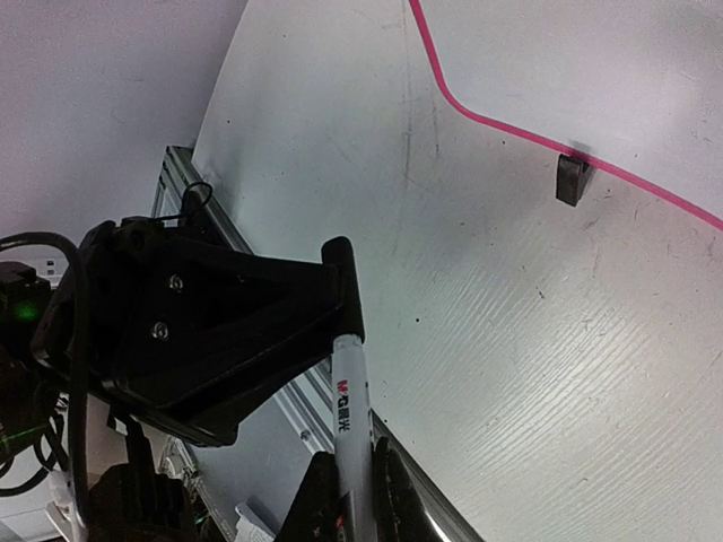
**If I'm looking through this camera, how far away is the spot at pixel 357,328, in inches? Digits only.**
4.9

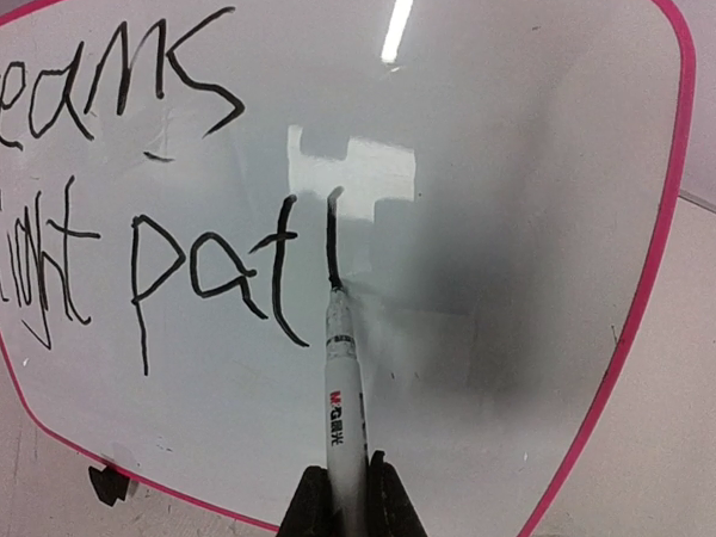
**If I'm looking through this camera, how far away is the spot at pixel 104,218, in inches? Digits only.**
5.9

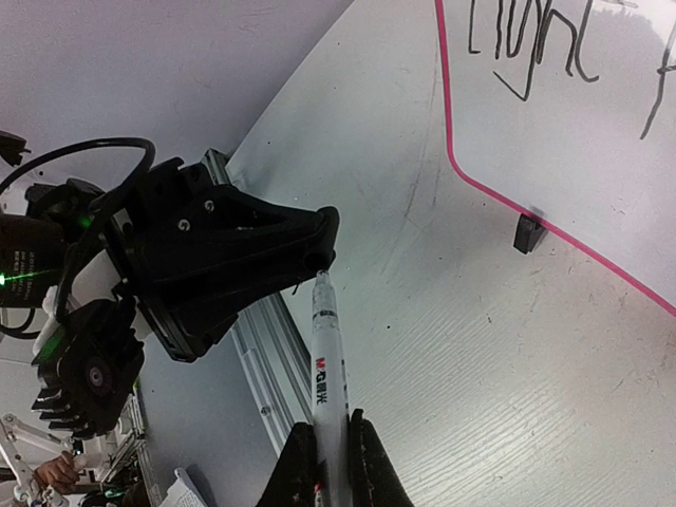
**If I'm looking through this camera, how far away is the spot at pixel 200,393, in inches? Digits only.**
21.4

